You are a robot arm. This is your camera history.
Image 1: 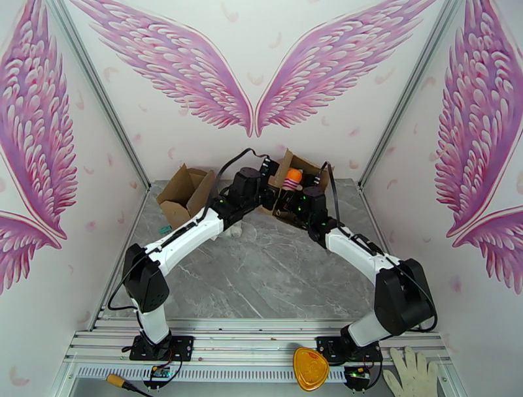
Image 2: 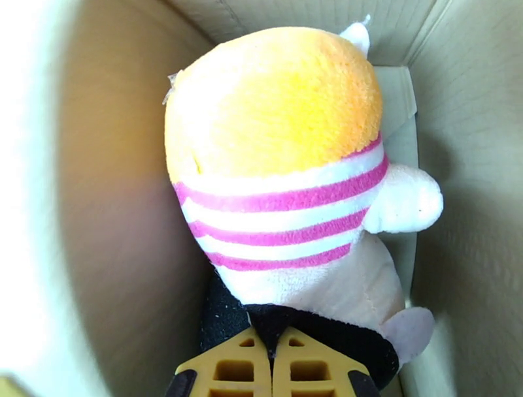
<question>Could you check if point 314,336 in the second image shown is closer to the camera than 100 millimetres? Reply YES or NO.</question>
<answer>YES</answer>
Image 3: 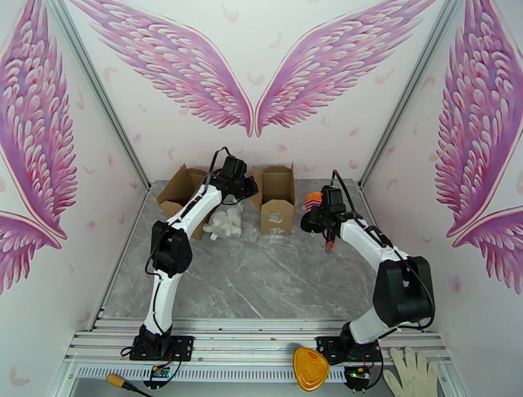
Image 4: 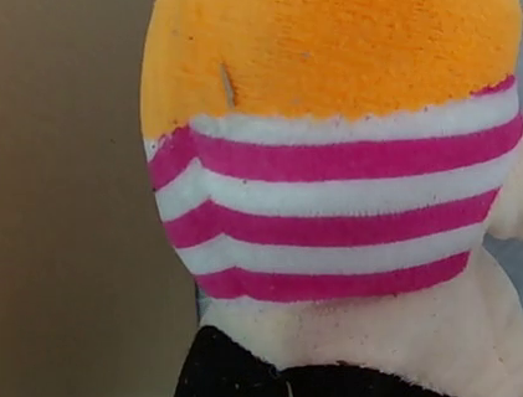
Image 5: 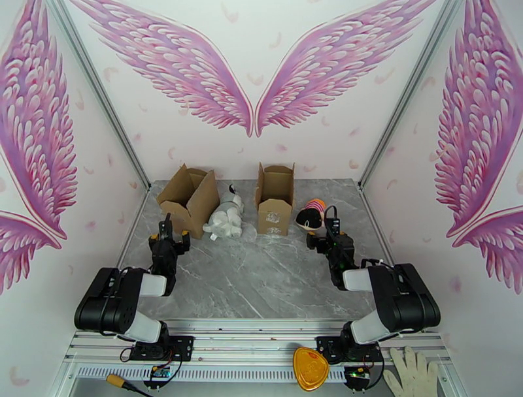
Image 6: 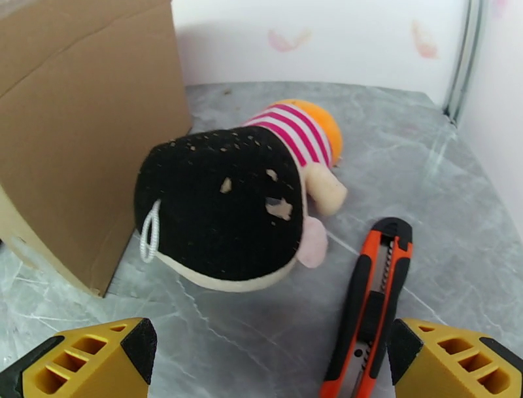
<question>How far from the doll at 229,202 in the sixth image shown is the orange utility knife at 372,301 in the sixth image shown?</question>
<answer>109 millimetres</answer>
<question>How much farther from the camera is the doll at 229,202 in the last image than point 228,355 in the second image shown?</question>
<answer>47 millimetres</answer>
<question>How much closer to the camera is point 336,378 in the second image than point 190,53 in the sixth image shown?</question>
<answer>320 millimetres</answer>
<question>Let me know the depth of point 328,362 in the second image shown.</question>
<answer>65 millimetres</answer>
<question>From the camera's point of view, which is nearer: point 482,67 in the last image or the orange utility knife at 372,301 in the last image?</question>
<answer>the orange utility knife at 372,301 in the last image</answer>
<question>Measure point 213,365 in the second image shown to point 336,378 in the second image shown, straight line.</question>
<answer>33 millimetres</answer>
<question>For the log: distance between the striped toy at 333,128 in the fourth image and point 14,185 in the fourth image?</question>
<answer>117 millimetres</answer>
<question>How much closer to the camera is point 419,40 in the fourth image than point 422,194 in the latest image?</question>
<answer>171 millimetres</answer>
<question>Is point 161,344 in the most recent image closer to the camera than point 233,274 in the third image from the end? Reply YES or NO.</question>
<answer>NO</answer>
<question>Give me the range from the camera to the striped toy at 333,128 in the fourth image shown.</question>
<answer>73 millimetres</answer>
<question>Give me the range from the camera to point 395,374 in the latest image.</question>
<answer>79 millimetres</answer>
